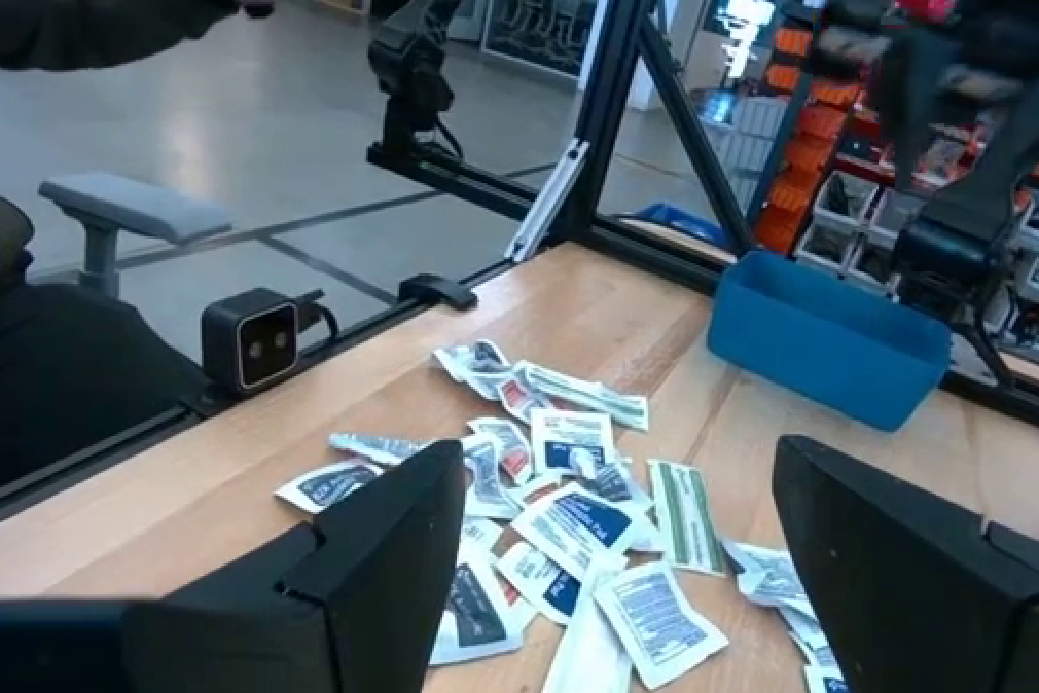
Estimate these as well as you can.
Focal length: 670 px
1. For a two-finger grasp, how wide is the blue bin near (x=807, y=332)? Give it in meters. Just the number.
0.177
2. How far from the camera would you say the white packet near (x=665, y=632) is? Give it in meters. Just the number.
0.303
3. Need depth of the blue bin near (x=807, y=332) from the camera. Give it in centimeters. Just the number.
52.7
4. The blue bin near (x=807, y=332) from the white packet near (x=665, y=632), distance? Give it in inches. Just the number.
12.0
